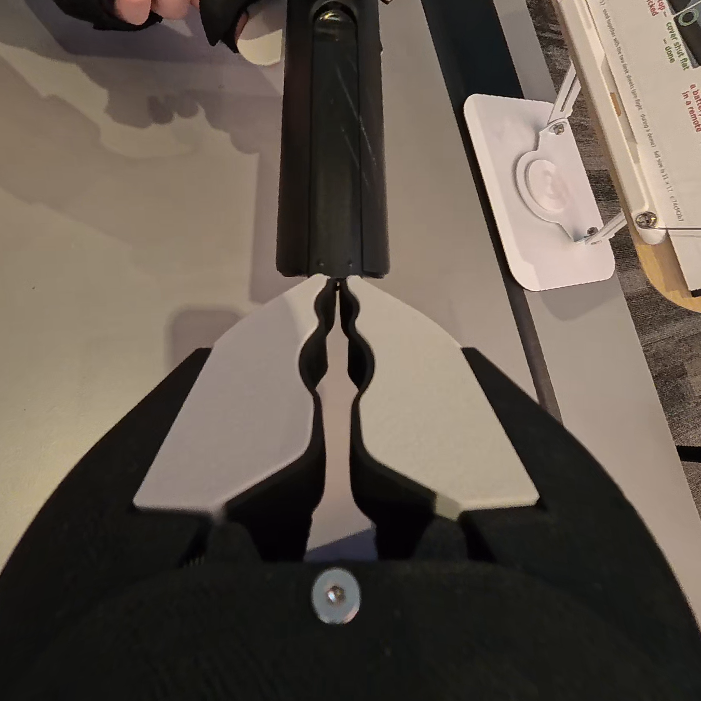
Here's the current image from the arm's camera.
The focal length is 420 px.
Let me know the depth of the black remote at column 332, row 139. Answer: 15 centimetres
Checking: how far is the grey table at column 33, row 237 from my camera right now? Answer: 25 centimetres
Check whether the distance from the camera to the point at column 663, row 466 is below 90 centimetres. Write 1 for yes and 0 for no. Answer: 1
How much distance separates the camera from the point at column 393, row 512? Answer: 8 centimetres
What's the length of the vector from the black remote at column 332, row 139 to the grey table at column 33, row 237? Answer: 22 centimetres
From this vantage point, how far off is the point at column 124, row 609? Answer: 5 centimetres
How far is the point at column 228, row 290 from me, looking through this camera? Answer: 30 centimetres
